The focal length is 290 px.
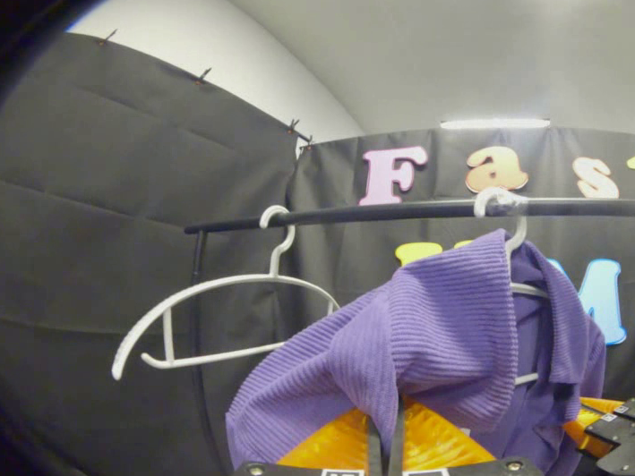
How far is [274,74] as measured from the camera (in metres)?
1.636

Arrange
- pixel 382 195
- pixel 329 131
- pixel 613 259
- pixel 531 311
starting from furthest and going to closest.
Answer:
pixel 329 131 → pixel 382 195 → pixel 613 259 → pixel 531 311

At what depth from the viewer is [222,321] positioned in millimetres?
912

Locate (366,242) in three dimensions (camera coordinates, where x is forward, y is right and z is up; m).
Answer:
(1.069, 0.185, -0.021)

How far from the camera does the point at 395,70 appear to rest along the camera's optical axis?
1.972 metres

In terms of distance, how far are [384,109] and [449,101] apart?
0.660 metres

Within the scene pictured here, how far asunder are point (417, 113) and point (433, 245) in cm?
229.1

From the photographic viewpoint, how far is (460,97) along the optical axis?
2.148m

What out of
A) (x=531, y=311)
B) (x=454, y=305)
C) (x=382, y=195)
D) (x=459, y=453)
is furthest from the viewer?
(x=382, y=195)

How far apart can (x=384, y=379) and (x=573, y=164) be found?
1.222 m

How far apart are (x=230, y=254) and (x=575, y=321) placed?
1.024m

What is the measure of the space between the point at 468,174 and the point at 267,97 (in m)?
1.303

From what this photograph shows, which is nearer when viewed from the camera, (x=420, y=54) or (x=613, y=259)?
(x=613, y=259)

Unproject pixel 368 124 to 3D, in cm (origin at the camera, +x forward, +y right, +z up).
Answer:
(294.0, 51.0, 144.6)

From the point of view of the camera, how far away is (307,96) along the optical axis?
200.8 centimetres

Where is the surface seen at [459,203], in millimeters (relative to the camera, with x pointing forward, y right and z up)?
(244, 131, 39)

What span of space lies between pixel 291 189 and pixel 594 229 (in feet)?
4.148

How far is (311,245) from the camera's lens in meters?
1.121

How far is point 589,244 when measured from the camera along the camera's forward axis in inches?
24.05

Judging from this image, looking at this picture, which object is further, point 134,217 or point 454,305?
point 134,217

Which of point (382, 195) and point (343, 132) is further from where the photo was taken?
point (343, 132)

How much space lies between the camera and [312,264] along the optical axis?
108.2cm

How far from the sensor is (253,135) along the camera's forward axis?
4.063 ft
